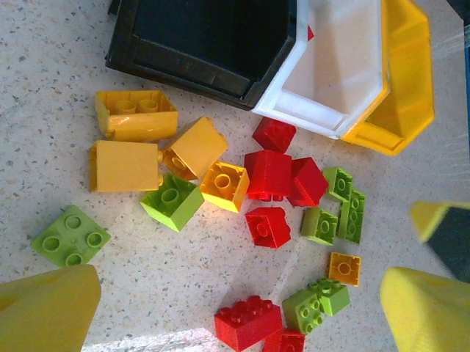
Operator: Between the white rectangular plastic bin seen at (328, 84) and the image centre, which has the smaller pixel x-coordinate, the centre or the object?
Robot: the centre
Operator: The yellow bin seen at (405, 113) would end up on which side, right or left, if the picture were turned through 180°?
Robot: left
